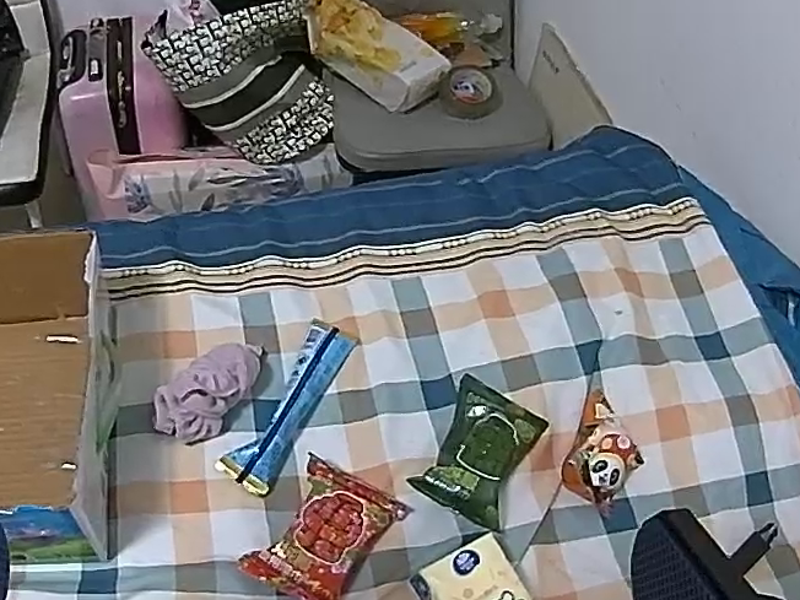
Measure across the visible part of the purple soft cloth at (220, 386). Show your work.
Physical size ~ 10.6 cm
Endpoints: (159, 432), (262, 356)
Apparent size = sqrt((262 - 159)**2 + (432 - 356)**2) = 128 px
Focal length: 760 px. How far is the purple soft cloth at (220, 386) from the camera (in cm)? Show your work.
Distance from the camera = focal length * physical size / apparent size = 760 * 10.6 / 128 = 62.9 cm
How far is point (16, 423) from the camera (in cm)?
60.9
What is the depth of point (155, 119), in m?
1.387
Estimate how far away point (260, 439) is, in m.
0.606
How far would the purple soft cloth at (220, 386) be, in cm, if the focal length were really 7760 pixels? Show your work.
Distance from the camera = focal length * physical size / apparent size = 7760 * 10.6 / 128 = 642.6 cm
